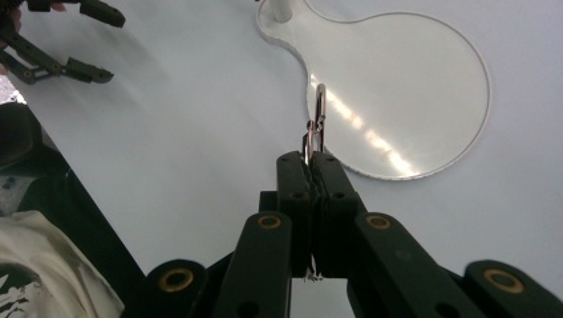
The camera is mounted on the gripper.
- the spot at pixel (x=60, y=192) depth (inches): 17.9
- the spot at pixel (x=405, y=113) observed depth (inches): 10.9
- the spot at pixel (x=69, y=263) distance from the spot at pixel (x=405, y=113) (inches): 18.2
- distance from camera to the spot at pixel (x=19, y=168) (inches): 19.2
- camera range to the spot at pixel (x=69, y=263) (inches): 15.3
- distance camera to the spot at pixel (x=101, y=259) (inches): 16.5
